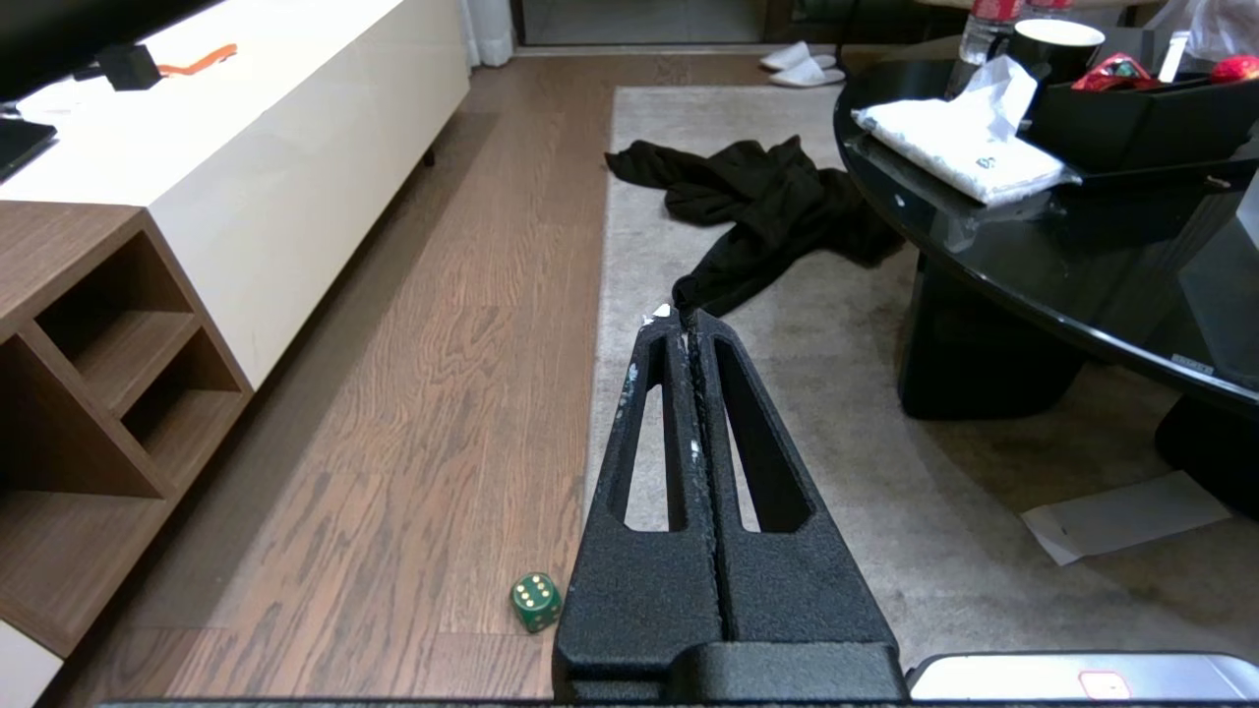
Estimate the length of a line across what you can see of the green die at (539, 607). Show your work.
Actual size: about 6.2 cm
Endpoints: (524, 576), (549, 625)
Size in pixels = sqrt((549 - 524)^2 + (625 - 576)^2) = 55 px
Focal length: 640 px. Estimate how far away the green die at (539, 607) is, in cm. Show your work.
Depth = focal length * actual size / size in pixels = 640 * 6.2 / 55 = 72.1 cm
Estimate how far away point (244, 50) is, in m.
1.005
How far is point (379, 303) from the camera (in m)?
1.214
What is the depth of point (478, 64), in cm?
212.2
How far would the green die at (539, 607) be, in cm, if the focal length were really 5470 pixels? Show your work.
Depth = focal length * actual size / size in pixels = 5470 * 6.2 / 55 = 616.6 cm
